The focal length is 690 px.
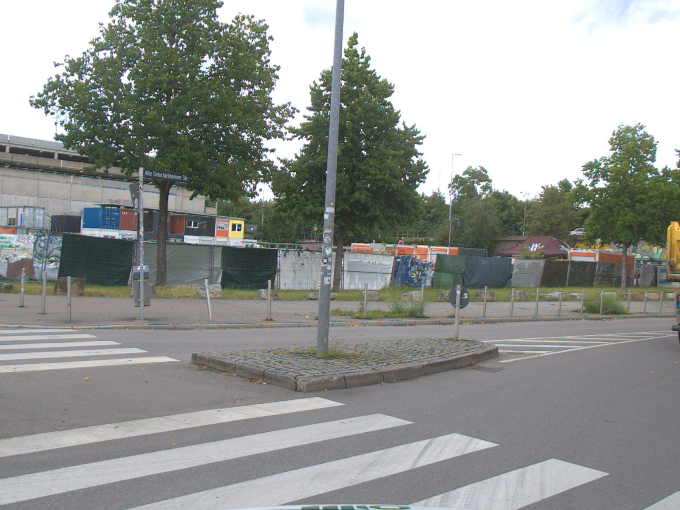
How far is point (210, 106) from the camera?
68.7 ft

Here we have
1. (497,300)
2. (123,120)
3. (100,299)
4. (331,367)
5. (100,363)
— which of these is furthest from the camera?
(497,300)

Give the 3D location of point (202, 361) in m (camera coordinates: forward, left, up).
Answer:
(9.88, 2.00, -1.47)

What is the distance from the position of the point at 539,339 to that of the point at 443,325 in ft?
11.0

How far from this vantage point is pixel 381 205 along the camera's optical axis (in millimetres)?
27497

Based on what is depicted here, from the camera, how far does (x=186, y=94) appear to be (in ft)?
71.7

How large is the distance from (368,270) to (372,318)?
16419 mm

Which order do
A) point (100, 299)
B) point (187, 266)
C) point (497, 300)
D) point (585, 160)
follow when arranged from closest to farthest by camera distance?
point (100, 299)
point (187, 266)
point (497, 300)
point (585, 160)

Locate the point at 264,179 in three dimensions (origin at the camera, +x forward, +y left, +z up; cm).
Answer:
(2486, 277, 262)

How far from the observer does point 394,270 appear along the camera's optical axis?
3567 centimetres

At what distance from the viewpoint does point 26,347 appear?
1085 cm

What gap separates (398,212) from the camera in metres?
28.4

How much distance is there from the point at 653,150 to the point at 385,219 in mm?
21877

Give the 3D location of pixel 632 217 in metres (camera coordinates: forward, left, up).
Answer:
(40.32, -16.96, 2.06)

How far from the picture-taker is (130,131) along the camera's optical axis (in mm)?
22024

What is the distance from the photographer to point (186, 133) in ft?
68.5

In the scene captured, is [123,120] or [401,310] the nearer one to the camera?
[401,310]

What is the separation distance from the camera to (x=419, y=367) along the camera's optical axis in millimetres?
9807

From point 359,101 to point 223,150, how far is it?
604 centimetres

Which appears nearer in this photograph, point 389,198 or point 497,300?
point 389,198

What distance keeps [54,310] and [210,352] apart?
6576 mm

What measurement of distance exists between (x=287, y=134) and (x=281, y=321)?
11.1 m

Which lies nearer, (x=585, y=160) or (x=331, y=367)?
(x=331, y=367)
